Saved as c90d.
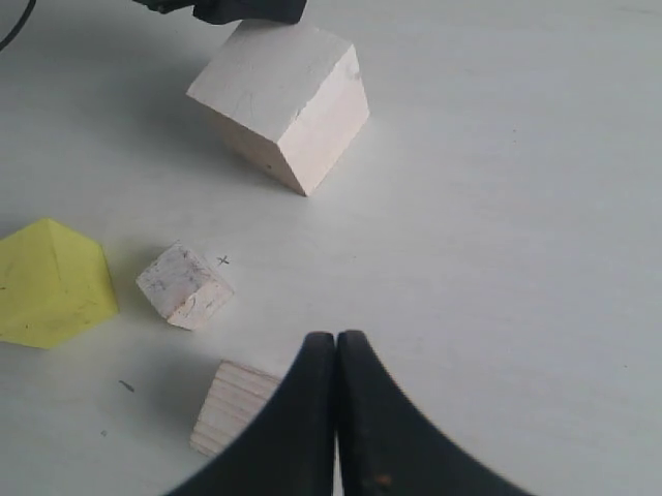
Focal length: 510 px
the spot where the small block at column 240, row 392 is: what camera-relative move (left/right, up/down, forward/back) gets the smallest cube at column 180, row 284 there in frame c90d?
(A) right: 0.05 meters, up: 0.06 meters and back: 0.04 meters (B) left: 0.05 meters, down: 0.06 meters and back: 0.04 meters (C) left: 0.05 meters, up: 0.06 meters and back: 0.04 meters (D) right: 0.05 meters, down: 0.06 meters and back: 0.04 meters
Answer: (D)
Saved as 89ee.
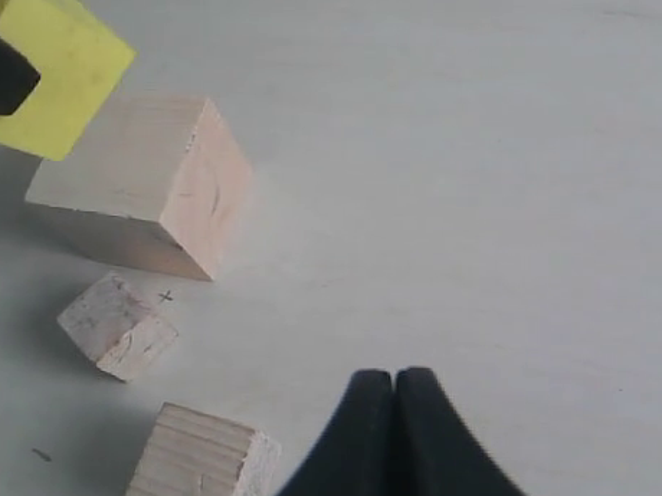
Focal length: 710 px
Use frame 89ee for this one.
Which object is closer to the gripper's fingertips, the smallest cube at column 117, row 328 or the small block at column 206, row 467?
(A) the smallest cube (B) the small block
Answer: (B)
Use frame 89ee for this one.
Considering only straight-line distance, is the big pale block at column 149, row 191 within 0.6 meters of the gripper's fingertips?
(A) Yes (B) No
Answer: (A)
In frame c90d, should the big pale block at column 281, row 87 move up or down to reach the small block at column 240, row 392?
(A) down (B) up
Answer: (A)
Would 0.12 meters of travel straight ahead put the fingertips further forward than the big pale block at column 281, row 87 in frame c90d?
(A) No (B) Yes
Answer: (A)
